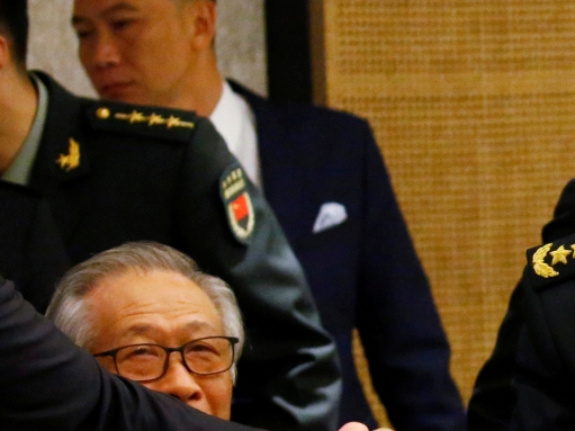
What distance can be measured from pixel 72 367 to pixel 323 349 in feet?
6.01

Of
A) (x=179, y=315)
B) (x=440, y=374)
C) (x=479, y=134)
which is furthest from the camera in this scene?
(x=479, y=134)

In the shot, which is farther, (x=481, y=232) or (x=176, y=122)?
(x=481, y=232)

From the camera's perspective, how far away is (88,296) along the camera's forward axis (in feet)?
16.5

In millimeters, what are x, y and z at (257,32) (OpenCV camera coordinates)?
(-73, -443, 7428)

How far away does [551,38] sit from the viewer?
7.65 m

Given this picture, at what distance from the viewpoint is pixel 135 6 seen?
258 inches

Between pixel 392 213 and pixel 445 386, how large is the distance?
41cm

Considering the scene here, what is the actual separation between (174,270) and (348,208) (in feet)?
4.33

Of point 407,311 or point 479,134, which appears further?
point 479,134

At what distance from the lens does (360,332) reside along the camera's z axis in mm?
6528

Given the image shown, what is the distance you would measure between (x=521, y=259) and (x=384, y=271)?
130 centimetres

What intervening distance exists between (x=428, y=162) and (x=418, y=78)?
0.22 metres

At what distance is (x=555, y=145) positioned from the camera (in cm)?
771

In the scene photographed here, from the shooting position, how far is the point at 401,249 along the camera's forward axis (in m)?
6.47

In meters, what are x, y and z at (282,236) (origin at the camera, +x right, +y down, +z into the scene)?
(-0.01, 0.04, 5.66)

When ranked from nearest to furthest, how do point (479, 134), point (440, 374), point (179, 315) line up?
1. point (179, 315)
2. point (440, 374)
3. point (479, 134)

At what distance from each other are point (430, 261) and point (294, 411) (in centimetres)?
221

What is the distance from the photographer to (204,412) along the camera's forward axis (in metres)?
4.41

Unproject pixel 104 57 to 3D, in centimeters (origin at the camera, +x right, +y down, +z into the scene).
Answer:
(-39, -34, 654)

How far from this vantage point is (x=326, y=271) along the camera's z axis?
6350 millimetres

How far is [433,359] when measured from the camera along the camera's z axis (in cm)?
636

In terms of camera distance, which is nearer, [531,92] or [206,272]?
[206,272]
